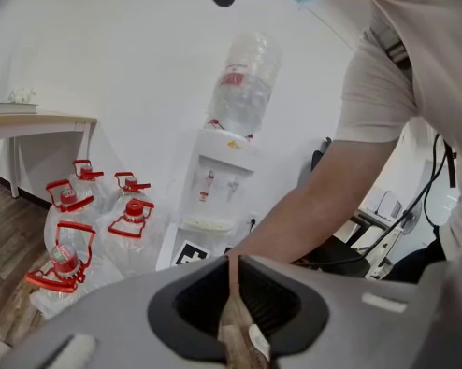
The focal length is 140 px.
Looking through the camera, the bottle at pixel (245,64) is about 49.0 cm away.
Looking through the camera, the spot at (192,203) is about 61.5 cm away.
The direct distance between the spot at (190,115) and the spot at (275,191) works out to 76.9 cm.
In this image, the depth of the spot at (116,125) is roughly 65.4 cm.
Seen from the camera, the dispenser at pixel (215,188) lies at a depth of 62.0 cm.
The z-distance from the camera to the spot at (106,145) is 66.9 cm.
